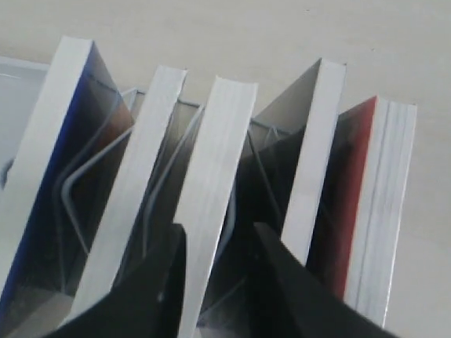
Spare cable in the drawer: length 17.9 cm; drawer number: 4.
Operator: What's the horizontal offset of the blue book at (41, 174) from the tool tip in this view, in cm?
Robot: 6.4 centimeters left
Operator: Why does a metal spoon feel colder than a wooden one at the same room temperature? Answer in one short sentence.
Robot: Metal conducts heat away from your hand faster than wood does.
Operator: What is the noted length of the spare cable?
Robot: 17.9 cm
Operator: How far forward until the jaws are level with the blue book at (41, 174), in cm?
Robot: approximately 2.9 centimeters
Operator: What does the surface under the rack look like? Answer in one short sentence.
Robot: It is a plain, pale beige surface.
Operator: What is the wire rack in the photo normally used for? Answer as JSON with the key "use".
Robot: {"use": "keeping items upright and separated"}
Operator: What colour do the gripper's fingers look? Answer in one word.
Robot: Black
